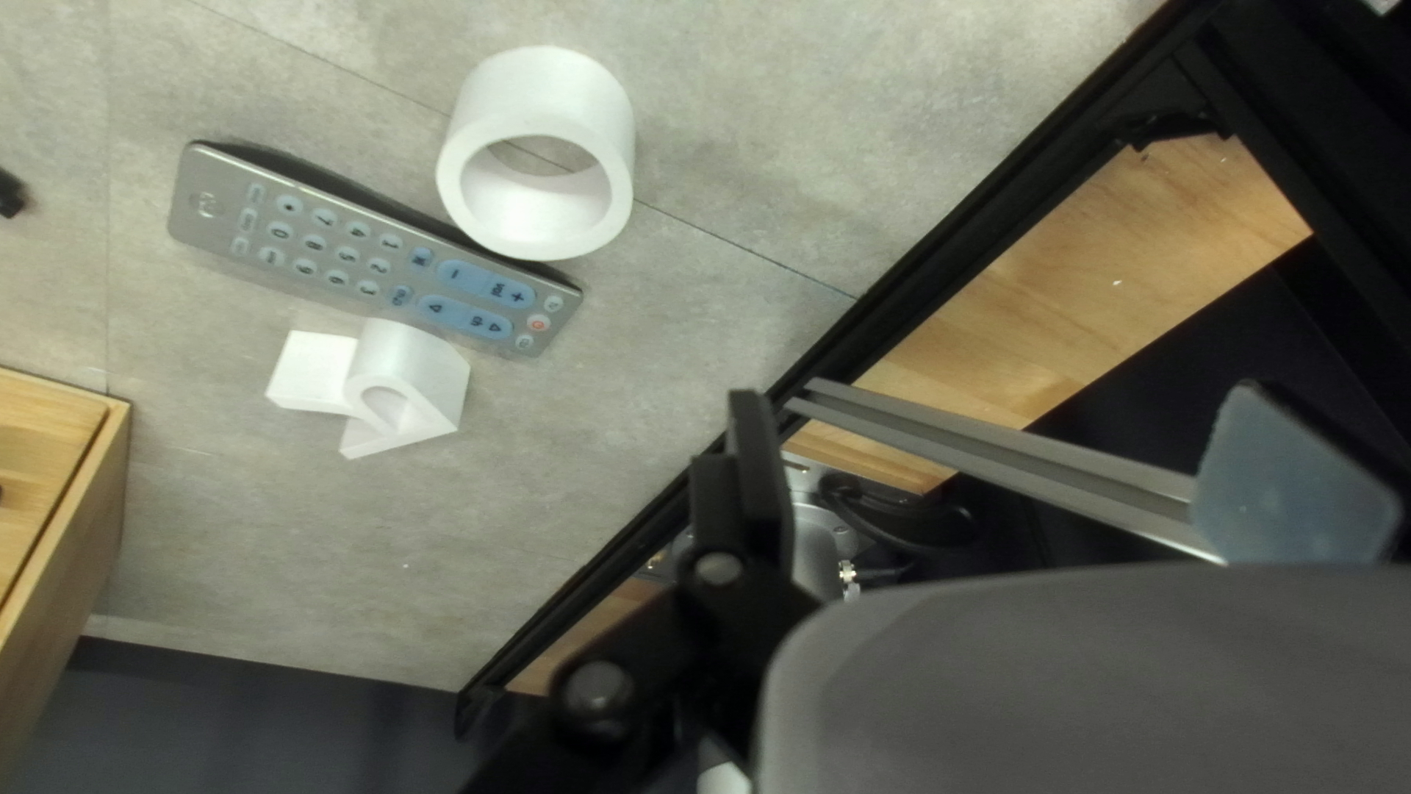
### Could you estimate the x, y, z coordinates of the white tape roll relative to the camera? I'd like them in m, and the axes are x forward, y left, z up.
(0.253, 0.052, 0.102)

### Measured from the camera, what are the coordinates of the white bracket along x forward, y left, z up? Please use m.
(0.345, 0.135, 0.016)

### Where in 3D space is the remote, relative to the camera? Use the camera axes x forward, y left, z up and give the answer in m.
(0.289, 0.158, 0.074)

